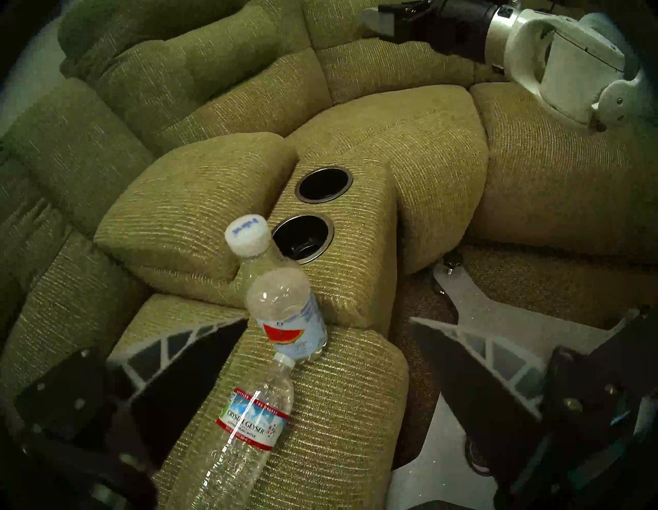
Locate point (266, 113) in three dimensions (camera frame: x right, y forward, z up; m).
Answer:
(-0.183, 0.718, 0.421)

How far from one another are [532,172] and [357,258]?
596 millimetres

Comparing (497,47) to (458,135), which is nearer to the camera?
(497,47)

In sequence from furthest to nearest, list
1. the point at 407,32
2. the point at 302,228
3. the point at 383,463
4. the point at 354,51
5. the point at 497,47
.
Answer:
the point at 354,51 → the point at 302,228 → the point at 383,463 → the point at 407,32 → the point at 497,47

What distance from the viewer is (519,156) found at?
1.883ft

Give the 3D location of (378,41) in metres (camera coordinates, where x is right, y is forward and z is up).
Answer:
(0.188, 0.802, 0.771)

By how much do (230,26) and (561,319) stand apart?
49.38 inches

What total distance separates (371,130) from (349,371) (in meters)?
0.600

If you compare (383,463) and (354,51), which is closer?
(383,463)

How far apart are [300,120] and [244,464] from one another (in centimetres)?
89.2

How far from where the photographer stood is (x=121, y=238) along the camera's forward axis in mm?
378

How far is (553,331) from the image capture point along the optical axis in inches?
22.85

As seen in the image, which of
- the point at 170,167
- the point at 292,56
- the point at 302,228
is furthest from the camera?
the point at 292,56

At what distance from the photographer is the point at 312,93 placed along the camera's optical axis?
81.6 centimetres

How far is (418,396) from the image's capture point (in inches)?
24.95

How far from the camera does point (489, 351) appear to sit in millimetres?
73

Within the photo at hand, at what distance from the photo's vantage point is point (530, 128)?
1.833 ft

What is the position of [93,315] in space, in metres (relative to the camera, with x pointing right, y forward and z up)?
(-0.428, 0.387, -0.114)

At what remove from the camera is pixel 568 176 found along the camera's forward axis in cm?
54.7

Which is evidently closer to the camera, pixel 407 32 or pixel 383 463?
pixel 407 32

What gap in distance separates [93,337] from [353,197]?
0.534 m

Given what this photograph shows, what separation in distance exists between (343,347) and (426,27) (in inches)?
15.19

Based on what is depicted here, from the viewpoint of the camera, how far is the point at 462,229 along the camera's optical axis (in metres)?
0.695
